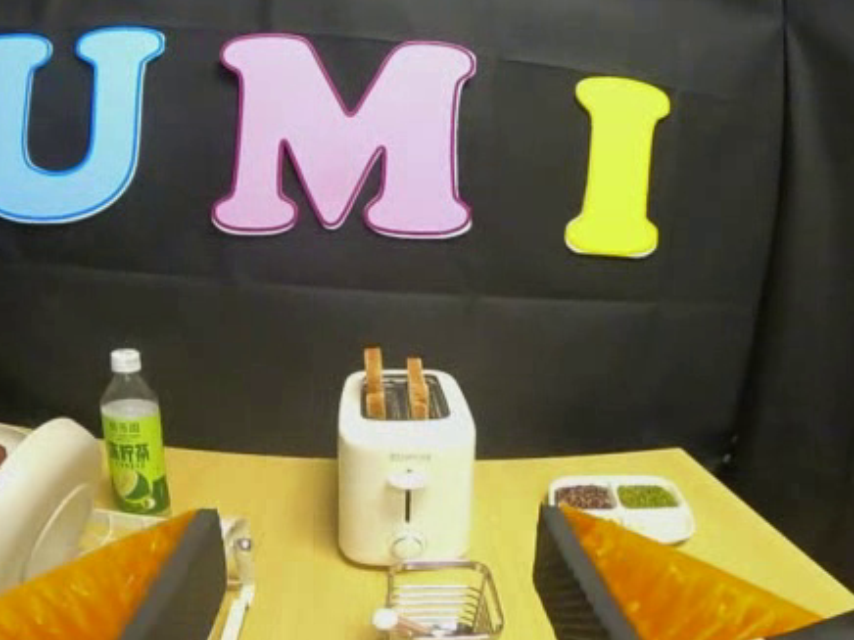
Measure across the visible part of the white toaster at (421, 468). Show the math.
True size ≈ 11.6 cm
Edges: (337, 468), (473, 468)
Size in the image = 473 - 337 = 136 px
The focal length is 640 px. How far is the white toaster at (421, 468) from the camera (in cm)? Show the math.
Depth = focal length × true size / size in the image = 640 × 11.6 / 136 = 54.6 cm
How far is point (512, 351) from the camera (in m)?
0.903
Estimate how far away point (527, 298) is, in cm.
90.2
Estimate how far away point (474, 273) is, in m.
0.886
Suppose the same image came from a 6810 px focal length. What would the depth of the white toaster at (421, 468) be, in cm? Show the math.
Depth = focal length × true size / size in the image = 6810 × 11.6 / 136 = 580.9 cm
